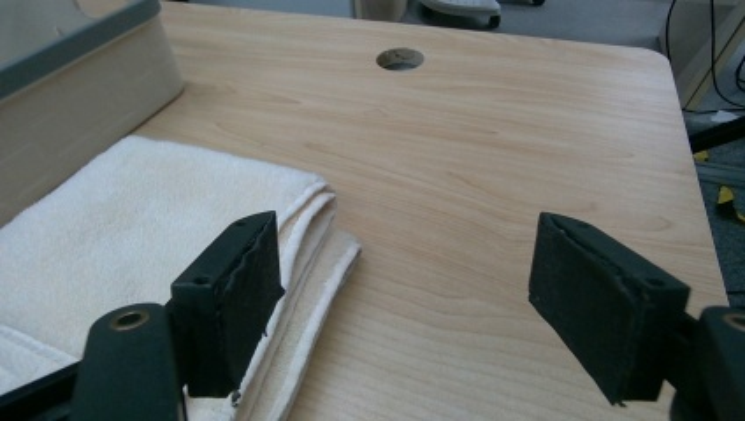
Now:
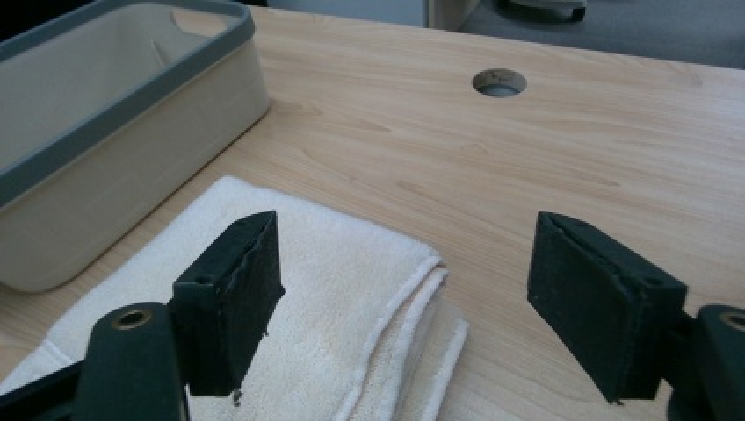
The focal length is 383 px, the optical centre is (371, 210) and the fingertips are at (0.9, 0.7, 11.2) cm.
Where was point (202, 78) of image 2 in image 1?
[105, 50]
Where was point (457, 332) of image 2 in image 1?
[348, 250]
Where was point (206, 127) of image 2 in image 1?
[114, 102]
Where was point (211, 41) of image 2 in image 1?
[112, 14]
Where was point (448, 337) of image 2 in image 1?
[339, 253]
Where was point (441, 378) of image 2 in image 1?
[331, 284]
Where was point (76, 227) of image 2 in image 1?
out of view
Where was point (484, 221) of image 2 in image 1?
[381, 169]
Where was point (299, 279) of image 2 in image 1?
[201, 213]
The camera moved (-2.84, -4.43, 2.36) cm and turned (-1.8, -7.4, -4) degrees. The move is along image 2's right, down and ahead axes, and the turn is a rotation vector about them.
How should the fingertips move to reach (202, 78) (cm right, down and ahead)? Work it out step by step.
Same point in image 1: (105, 50)
Lens distortion: small
With the camera's turn undone = (105, 50) rotated by (1.8, 7.4, 4) degrees = (181, 33)
Disparity in y = 33 - 78 = -45 px
Pixels from centre = 33 - 210 = -177 px
Depth = (focal length * move down - pixels from centre * move ahead) / disparity = (383 * (-4.43) - (-177) * 2.36) / (-45) = (-1696.69 - (-417.72)) / (-45) = -1278.97 / (-45) = 28.4 cm
Right of the camera = (x - centre x) * depth / focal length = (202 - 371) * 28.4 / 383 = -12.5 cm
Down from the camera = (y - centre y) * depth / focal length = (78 - 210) * 28.4 / 383 = -9.8 cm
Offset = (right, down, depth) - fingertips = (-12.5, -9.8, 28.4) - (0.9, 0.7, 11.2) = (-13.4, -10.5, 17.2) cm
Would the fingertips close on that exact spot? no
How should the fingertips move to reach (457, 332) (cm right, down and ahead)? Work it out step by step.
Same point in image 1: (348, 250)
Lens distortion: small
With the camera's turn undone = (348, 250) rotated by (1.8, 7.4, 4) degrees = (395, 238)
Disparity in y = 238 - 332 = -94 px
Pixels from centre = 238 - 210 = 28 px
Depth = (focal length * move down - pixels from centre * move ahead) / disparity = (383 * (-4.43) - 28 * 2.36) / (-94) = (-1696.69 - 66.08) / (-94) = -1762.77 / (-94) = 18.8 cm
Right of the camera = (x - centre x) * depth / focal length = (457 - 371) * 18.8 / 383 = 4.2 cm
Down from the camera = (y - centre y) * depth / focal length = (332 - 210) * 18.8 / 383 = 6.0 cm
Offset = (right, down, depth) - fingertips = (4.2, 6.0, 18.8) - (0.9, 0.7, 11.2) = (3.3, 5.3, 7.6) cm
Would the fingertips close on that exact spot? no
